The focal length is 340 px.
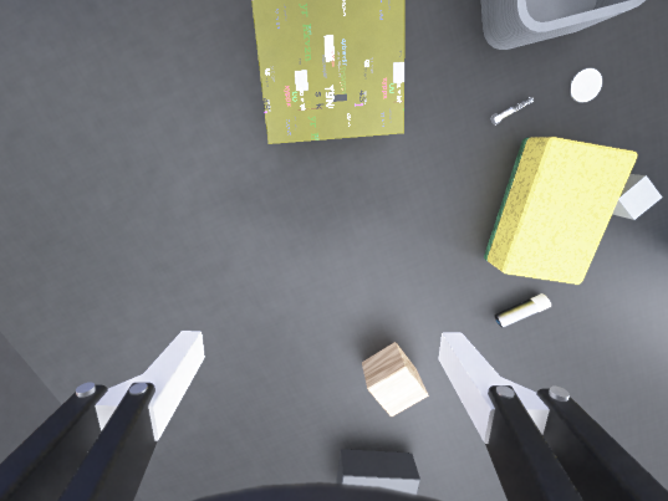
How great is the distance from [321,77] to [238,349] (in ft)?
0.886

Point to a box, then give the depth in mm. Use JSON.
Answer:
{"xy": [331, 49], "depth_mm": 235}

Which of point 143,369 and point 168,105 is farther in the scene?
point 143,369

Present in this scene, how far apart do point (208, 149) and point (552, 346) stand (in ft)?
1.313

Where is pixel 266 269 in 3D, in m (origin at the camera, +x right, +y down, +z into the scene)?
(-0.066, 0.018, 0.330)

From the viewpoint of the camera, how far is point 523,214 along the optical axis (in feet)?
0.955

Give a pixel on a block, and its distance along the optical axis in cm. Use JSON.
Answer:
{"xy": [636, 197], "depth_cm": 30.3}

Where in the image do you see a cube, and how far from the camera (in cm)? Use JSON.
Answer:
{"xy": [393, 379], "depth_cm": 32.7}

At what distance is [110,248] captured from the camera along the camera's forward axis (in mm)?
314

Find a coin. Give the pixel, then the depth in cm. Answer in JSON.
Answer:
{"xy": [585, 85], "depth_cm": 29.6}

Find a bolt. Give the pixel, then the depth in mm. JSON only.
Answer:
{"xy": [514, 108], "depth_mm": 294}

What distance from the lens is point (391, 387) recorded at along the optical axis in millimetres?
329

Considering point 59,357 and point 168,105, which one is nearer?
point 168,105

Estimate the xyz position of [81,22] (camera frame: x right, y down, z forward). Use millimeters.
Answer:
(-197, -176, 259)

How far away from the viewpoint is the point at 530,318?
1.196 feet

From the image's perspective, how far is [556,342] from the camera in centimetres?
37.5

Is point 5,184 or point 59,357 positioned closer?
point 5,184

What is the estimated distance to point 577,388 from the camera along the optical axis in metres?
0.396

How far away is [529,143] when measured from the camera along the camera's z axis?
29.7cm

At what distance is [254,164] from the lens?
0.300m

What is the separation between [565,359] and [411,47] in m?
0.354

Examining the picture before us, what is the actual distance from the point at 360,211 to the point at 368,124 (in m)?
0.087

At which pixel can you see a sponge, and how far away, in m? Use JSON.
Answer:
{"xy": [556, 208], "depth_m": 0.290}
